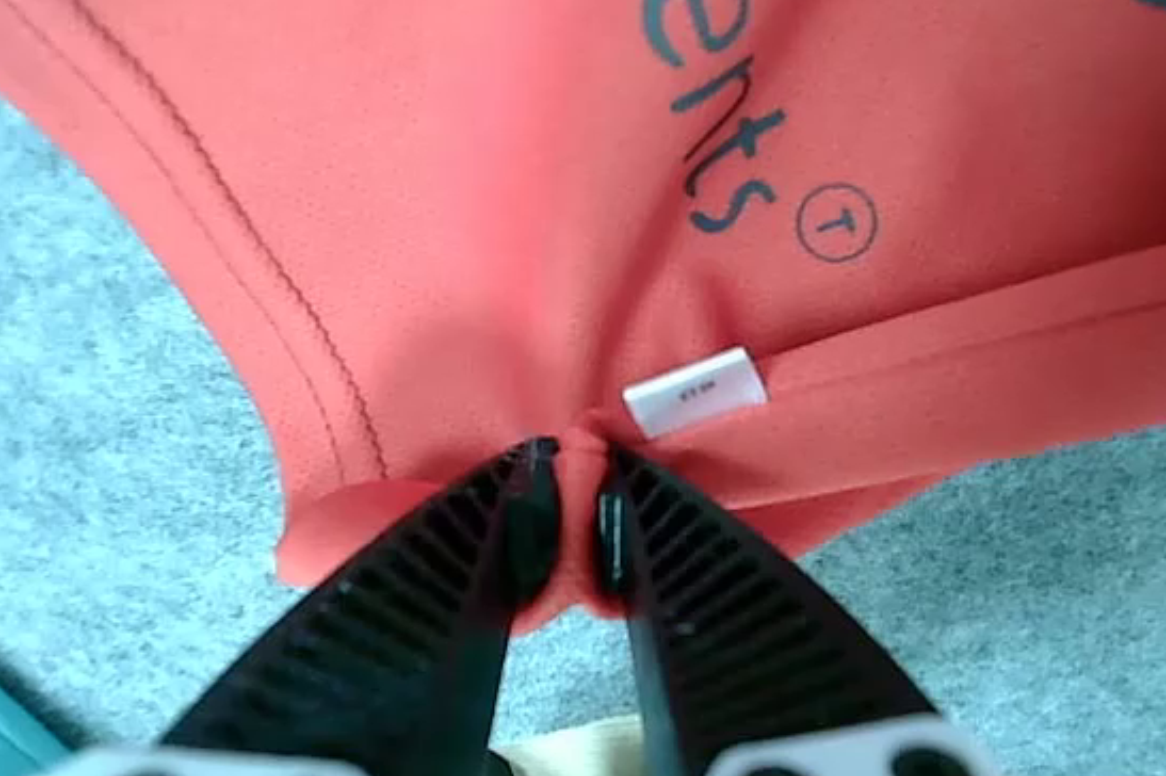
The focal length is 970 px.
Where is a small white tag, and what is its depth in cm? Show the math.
Position in the image: (693, 389)
Edge pixels: (632, 415), (757, 372)
Apparent size = √((757 - 632)² + (415 - 372)²) = 132 px
Real size ≈ 2.0 cm
Distance from the camera = focal length · real size / apparent size = 970 · 2.0 / 132 = 14.7 cm
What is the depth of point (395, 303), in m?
0.15
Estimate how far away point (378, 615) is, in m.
0.10
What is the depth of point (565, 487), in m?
0.13
